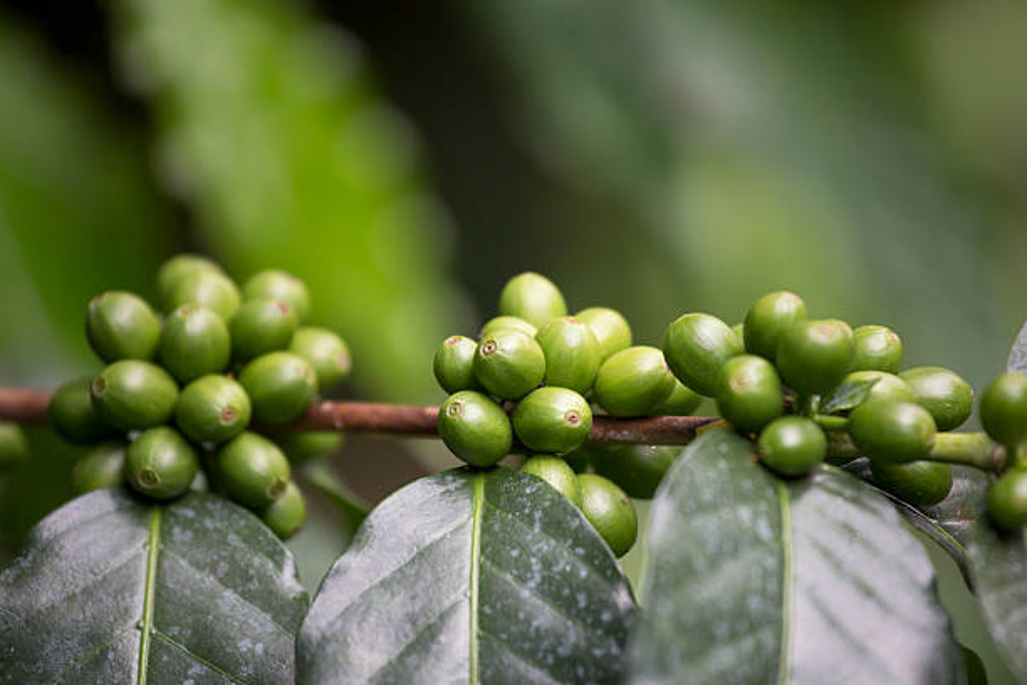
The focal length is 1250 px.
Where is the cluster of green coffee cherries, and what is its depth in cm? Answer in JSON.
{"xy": [202, 390], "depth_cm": 22.4}
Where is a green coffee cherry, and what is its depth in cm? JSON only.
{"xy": [633, 465], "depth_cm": 22.1}
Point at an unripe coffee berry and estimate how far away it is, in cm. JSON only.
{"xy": [633, 381], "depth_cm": 21.1}
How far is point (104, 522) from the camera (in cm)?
21.8
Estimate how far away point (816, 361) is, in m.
0.189
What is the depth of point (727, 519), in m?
0.181
